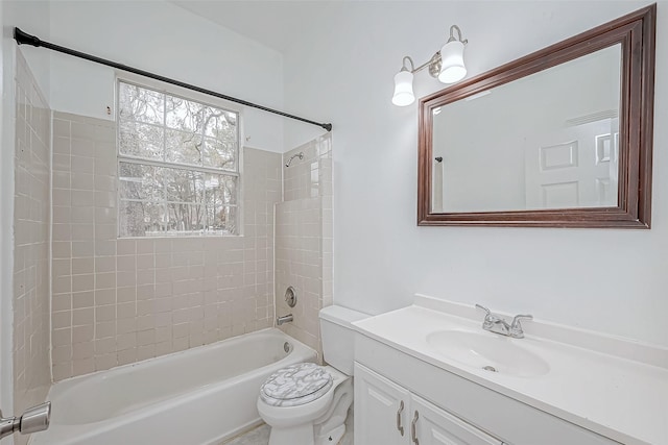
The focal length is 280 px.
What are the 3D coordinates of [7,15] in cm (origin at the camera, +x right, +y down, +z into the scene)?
(-123, -78, 105)

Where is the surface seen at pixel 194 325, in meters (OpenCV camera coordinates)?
(-1.07, 0.79, 2.14)

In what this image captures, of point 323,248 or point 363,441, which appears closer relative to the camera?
point 363,441

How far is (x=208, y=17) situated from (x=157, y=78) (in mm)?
1103

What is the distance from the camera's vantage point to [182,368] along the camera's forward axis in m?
2.02

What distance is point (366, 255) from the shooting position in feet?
5.97

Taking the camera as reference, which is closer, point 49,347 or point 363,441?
point 363,441

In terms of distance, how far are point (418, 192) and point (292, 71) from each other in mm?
1831

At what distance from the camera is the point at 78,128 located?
1.73 meters

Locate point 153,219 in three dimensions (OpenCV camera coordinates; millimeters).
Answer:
(-1321, -23, 2047)

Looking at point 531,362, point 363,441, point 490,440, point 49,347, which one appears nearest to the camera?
point 490,440

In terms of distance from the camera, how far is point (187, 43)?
2.17m

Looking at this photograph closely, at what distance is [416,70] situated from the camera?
1.41m

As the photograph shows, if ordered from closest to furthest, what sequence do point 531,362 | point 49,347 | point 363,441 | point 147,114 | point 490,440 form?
point 490,440
point 531,362
point 363,441
point 49,347
point 147,114

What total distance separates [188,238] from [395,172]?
5.26 feet

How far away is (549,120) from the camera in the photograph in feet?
3.50

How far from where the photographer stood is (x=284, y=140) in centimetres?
265

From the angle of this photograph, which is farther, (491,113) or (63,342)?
(63,342)

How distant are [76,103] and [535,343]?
2729mm

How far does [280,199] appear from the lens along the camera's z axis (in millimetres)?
2646

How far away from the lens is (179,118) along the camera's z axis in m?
2.19

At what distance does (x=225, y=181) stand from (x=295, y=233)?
76 centimetres

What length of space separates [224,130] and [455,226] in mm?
2027
